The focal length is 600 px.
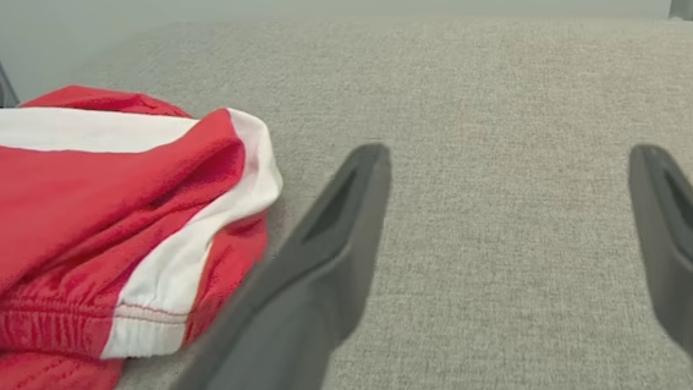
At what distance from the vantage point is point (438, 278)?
237 millimetres

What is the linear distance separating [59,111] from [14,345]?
12.2 centimetres

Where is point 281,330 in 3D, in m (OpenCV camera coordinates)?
(-0.007, 0.016, 0.076)

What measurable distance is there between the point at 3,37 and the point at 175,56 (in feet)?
2.184

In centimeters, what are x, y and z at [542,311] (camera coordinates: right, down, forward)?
(7.2, 4.4, 21.7)

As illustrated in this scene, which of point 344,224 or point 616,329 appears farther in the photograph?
point 616,329

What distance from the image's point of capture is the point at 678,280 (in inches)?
2.94

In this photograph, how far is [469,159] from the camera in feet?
0.947

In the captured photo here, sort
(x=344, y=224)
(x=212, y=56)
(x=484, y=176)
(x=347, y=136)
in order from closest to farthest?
(x=344, y=224) < (x=484, y=176) < (x=347, y=136) < (x=212, y=56)

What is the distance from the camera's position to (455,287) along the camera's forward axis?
0.762ft

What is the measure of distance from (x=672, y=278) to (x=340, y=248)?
46 millimetres

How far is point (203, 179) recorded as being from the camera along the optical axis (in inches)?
10.02

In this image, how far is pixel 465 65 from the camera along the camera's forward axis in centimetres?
36.7

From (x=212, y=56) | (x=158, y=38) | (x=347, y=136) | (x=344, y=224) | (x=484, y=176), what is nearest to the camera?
(x=344, y=224)

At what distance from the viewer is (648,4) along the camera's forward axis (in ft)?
2.241

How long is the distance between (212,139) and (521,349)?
0.470 ft

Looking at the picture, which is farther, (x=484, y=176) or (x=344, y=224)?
(x=484, y=176)

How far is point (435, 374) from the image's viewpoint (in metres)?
0.209

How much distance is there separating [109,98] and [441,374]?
0.708ft

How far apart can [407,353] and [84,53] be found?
0.879 metres

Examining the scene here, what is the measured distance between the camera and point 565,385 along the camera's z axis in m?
0.196

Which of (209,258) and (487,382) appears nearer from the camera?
(487,382)

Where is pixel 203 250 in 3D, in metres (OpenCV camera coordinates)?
(-0.048, 0.018, 0.228)
